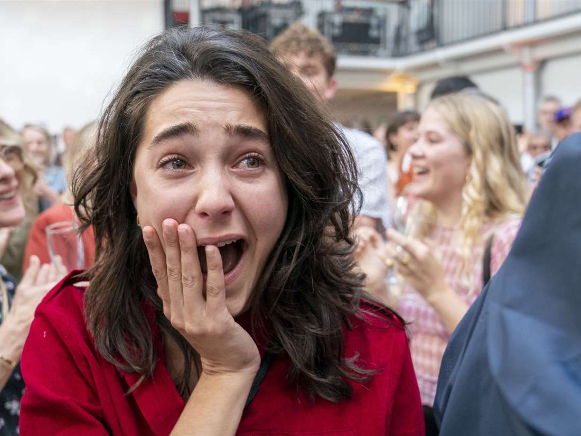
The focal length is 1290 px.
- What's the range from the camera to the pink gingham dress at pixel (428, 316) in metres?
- Somewhere near 2.65 m.
